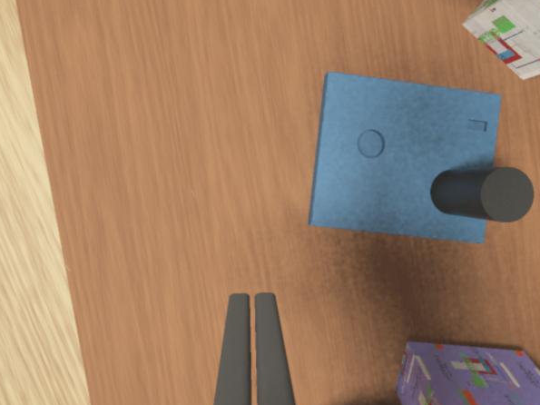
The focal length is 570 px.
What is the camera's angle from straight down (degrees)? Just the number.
6
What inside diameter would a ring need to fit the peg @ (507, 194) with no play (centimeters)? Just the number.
2.7
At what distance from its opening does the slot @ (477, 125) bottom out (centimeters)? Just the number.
0.3
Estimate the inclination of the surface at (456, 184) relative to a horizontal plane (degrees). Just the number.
90
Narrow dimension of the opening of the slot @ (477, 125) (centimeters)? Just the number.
0.6
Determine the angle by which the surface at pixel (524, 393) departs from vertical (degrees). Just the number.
18
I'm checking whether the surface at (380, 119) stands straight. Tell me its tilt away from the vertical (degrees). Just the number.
90
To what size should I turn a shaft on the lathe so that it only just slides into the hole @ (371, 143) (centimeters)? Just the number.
1.7
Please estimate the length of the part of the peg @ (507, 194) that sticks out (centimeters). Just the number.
6.3
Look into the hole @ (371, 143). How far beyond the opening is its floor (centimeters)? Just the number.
0.6
